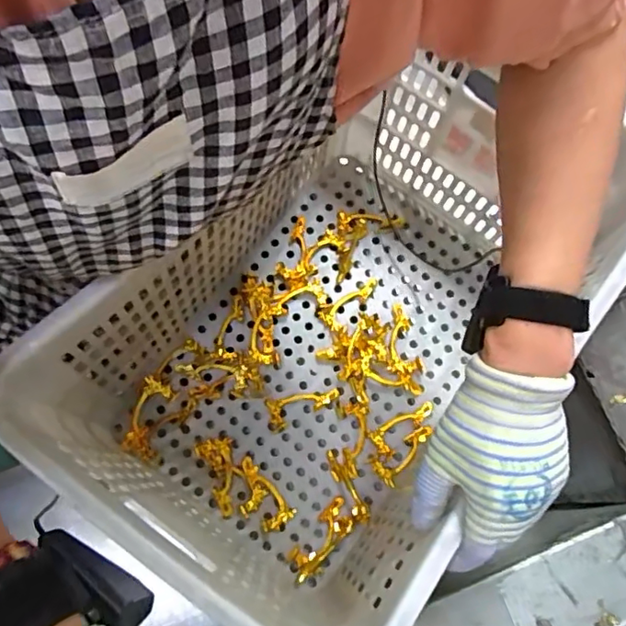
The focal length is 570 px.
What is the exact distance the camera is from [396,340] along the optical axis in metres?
0.722

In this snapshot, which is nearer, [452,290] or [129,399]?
[129,399]

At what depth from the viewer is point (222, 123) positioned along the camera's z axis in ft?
0.910

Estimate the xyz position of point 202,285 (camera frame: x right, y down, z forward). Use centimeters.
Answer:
(-12.2, -3.0, 62.8)

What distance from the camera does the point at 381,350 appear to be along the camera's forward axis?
70.2 cm

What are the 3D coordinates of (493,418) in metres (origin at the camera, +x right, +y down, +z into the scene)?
(0.121, 0.071, 0.380)

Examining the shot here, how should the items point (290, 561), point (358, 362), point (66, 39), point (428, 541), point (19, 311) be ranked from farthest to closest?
1. point (358, 362)
2. point (290, 561)
3. point (19, 311)
4. point (428, 541)
5. point (66, 39)

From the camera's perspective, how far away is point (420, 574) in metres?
0.387

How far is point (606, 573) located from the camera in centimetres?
48.8

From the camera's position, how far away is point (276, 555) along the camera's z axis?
62.8 centimetres

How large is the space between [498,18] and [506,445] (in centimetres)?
25.2

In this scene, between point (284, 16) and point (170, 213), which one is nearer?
point (284, 16)

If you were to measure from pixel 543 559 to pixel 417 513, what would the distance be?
16.0 centimetres

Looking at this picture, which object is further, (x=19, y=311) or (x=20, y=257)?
(x=19, y=311)

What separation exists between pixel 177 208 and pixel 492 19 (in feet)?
0.650

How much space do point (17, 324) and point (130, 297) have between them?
113mm

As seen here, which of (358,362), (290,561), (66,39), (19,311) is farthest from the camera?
(358,362)

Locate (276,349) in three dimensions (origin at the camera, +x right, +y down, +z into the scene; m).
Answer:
(-0.046, 0.047, 0.708)

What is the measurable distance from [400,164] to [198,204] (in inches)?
18.61

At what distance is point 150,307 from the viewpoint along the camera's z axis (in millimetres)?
527

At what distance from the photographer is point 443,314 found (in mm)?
736

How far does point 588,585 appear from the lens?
485 mm

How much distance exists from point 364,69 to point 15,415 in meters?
0.338
